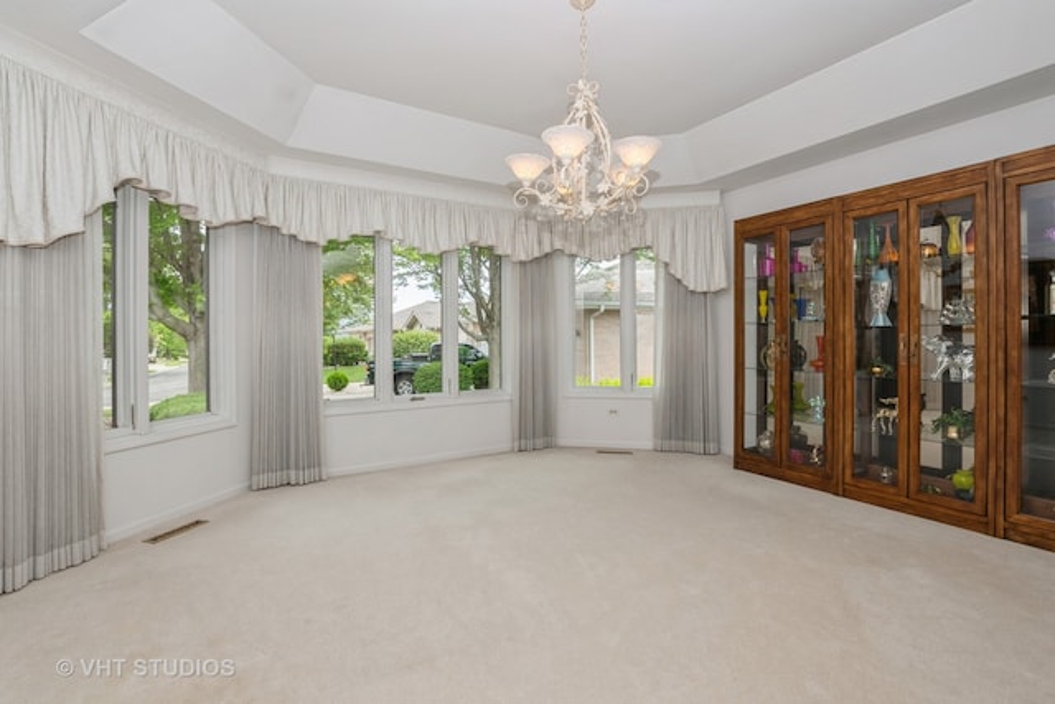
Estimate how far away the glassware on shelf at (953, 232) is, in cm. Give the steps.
Edge pixels: (953, 215), (953, 255)
Real span ≈ 24.7 cm
Span in the image = 255 - 215 = 40 px
Focal length ≈ 520 px
Depth = focal length * real span / span in the image = 520 * 24.7 / 40 = 321.1 cm
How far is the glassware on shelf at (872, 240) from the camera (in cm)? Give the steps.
Edge pixels: (871, 220), (871, 259)
Real span ≈ 27.3 cm
Span in the image = 259 - 220 = 39 px
Depth = focal length * real span / span in the image = 520 * 27.3 / 39 = 364.0 cm
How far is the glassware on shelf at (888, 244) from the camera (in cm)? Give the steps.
Edge pixels: (888, 223), (888, 264)
Real span ≈ 27.6 cm
Span in the image = 264 - 223 = 41 px
Depth = focal length * real span / span in the image = 520 * 27.6 / 41 = 350.0 cm
